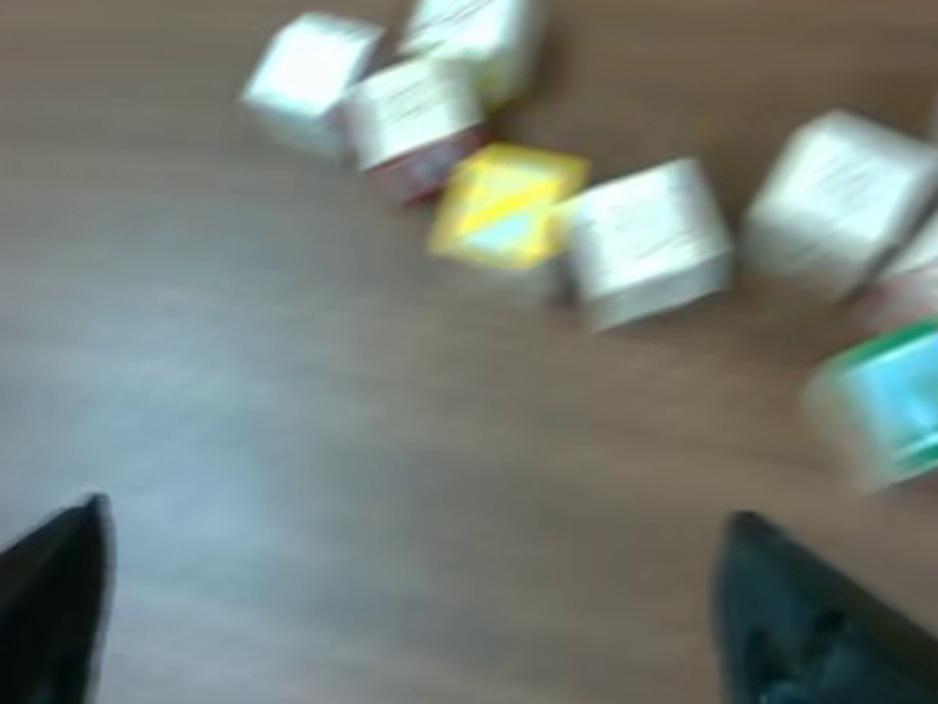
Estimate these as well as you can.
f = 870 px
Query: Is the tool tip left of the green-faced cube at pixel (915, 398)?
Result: yes
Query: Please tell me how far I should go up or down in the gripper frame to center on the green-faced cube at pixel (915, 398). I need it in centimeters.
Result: It's 4.4 cm down in the gripper's frame.
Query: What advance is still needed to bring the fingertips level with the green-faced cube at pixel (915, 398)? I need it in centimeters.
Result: I'd say 9.2 cm.
